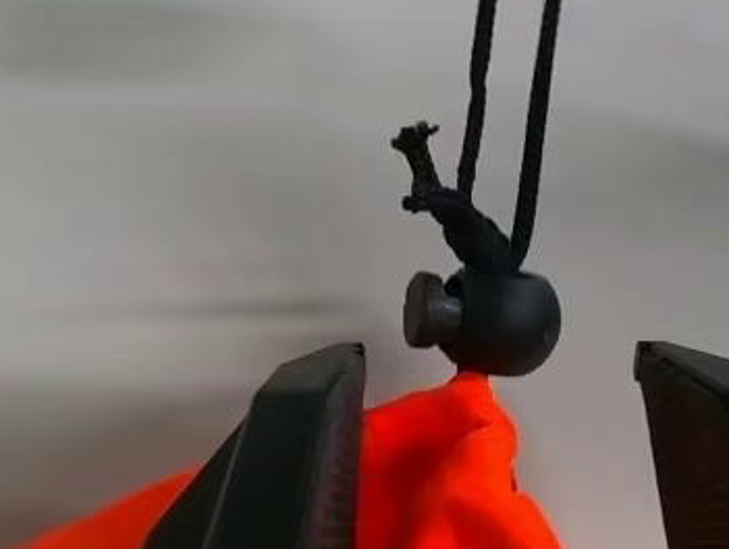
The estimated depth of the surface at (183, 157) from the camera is sixteen centimetres.
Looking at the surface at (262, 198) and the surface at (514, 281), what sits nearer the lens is the surface at (514, 281).
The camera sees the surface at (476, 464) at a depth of eleven centimetres.
